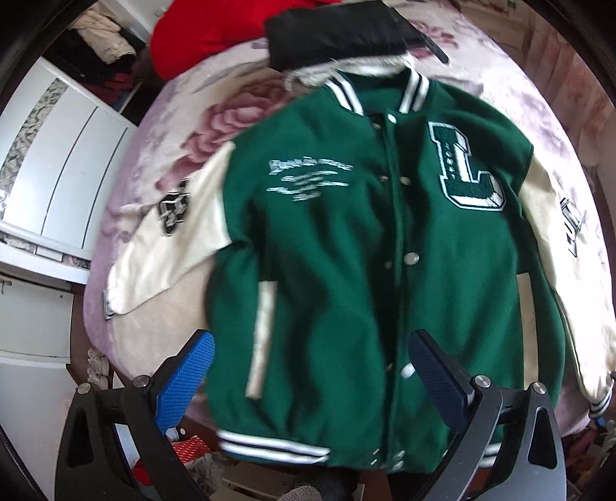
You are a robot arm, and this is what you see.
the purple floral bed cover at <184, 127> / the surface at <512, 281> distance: 29 in
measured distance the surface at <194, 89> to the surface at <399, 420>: 37 in
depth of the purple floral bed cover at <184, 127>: 19 in
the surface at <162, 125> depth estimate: 22 in
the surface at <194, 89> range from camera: 22 in
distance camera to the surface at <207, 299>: 13 in
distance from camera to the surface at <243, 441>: 9 in
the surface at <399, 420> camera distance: 8 in
